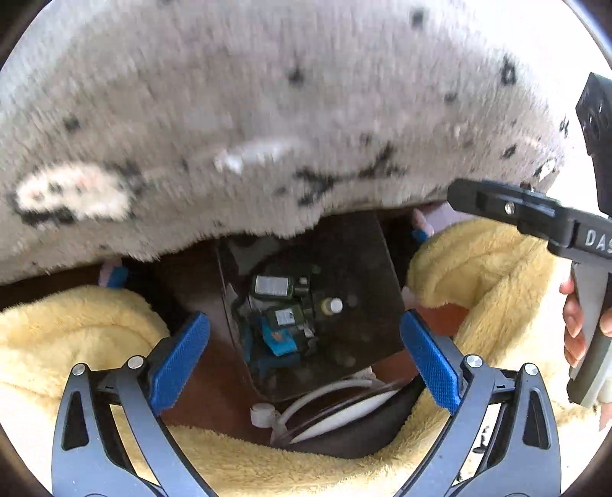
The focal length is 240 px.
From the camera, the surface at (123, 307) is more distant than the surface at (261, 185) by 6.4 cm.
Along the optical axis, the surface at (258, 333) is offset behind the surface at (351, 71) by 29.4 cm.
Comparing how far the surface at (220, 150) and the surface at (165, 327) are from the camera, the farther is the surface at (165, 327).
The surface at (351, 71) lies at a distance from the surface at (173, 351) of about 13.7 cm.
The surface at (173, 351) lies at roughly 7.3 cm from the camera.
distance from the surface at (261, 185) to the surface at (123, 307) is roughly 22.2 cm
distance from the surface at (258, 333) to the surface at (220, 150) is roughly 33.7 cm
